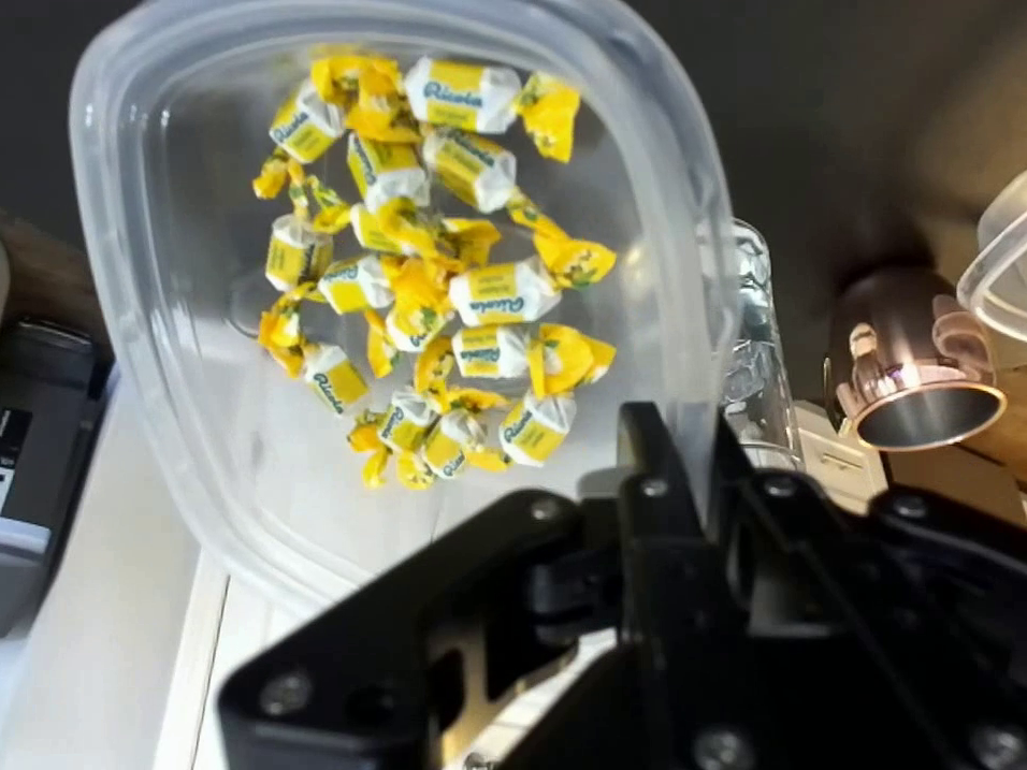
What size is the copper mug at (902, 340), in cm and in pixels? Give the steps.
True size: about 12.0 cm
Opposite edges: (880, 269), (936, 447)
Apparent size = sqrt((936 - 880)^2 + (447 - 269)^2) = 187 px
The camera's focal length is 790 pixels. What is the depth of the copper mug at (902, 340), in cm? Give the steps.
Distance from the camera = focal length * true size / apparent size = 790 * 12.0 / 187 = 50.7 cm
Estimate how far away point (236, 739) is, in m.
0.08
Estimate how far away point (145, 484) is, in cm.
207.1
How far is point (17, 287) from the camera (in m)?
1.89
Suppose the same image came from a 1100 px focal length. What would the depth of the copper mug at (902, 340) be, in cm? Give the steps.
Distance from the camera = focal length * true size / apparent size = 1100 * 12.0 / 187 = 70.6 cm
